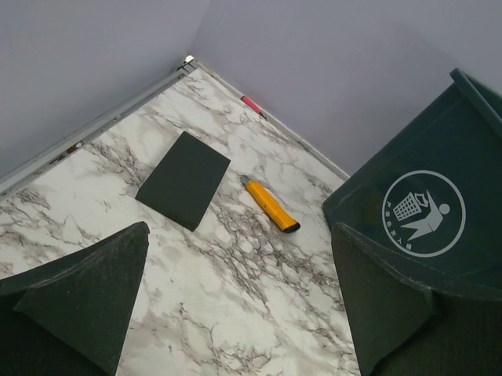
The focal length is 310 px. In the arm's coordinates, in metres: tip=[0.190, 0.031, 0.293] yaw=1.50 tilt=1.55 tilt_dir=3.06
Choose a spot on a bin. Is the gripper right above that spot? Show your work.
Bin: at (424, 199)
Spot straight below the gripper: (120, 346)
Offset right in the picture: about 0.348 m
Offset up in the picture: about 0.200 m
Picture right, in the arm's axes = (cos(yaw), sin(yaw)) = (cos(1.50), sin(1.50)) = (0.071, 0.997)
Picture up, in the arm's axes = (-sin(yaw), cos(yaw)) = (-0.997, 0.071)
Move = offset right * picture right + offset up * picture up = 0.348 * (0.071, 0.997) + 0.200 * (-0.997, 0.071) = (-0.175, 0.361) m
Goal = tip + move = (0.190, 0.031) + (-0.175, 0.361) = (0.015, 0.392) m
Distance to move = sqrt((-0.175)^2 + 0.361^2) = 0.401 m
Lined up (within 0.02 m)? 0.401 >= 0.02, so no
